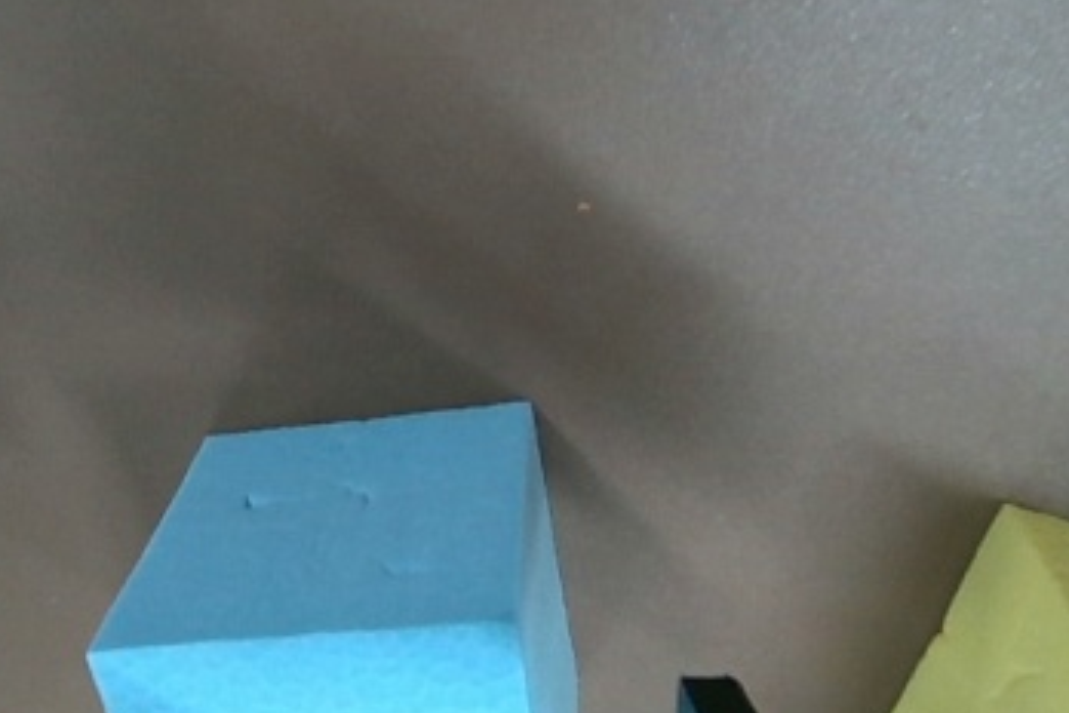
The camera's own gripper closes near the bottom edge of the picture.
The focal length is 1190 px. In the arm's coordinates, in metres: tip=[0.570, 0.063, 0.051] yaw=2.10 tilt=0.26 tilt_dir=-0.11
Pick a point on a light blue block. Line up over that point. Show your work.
Light blue block: pixel (345, 683)
Where the gripper would land: (328, 702)
Offset right in the image ≈ 0.003 m
Offset up in the image ≈ 0.007 m
Image right, in the arm's axes = (cos(yaw), sin(yaw)) = (cos(2.10), sin(2.10)) = (-0.505, 0.863)
Image up, in the arm's axes = (-sin(yaw), cos(yaw)) = (-0.863, -0.505)
Move = offset right × image right + offset up × image up = 0.003 × (-0.505, 0.863) + 0.007 × (-0.863, -0.505) = (-0.008, -0.001) m
New position = tip + move = (0.570, 0.063) + (-0.008, -0.001) = (0.562, 0.062) m
Distance to move = √((-0.008)² + (-0.001)²) = 0.008 m
Already lined up (within 0.02 m)? 0.008 < 0.02, so yes
